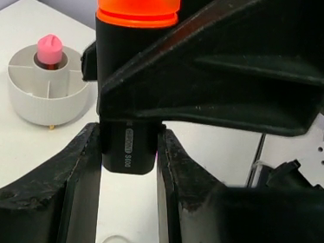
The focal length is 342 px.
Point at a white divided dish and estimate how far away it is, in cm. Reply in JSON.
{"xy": [21, 87], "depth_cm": 61.6}
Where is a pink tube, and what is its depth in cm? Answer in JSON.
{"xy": [47, 47], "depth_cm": 57.0}
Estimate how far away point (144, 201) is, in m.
0.58
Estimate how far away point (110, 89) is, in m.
0.12
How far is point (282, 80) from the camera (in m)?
0.13
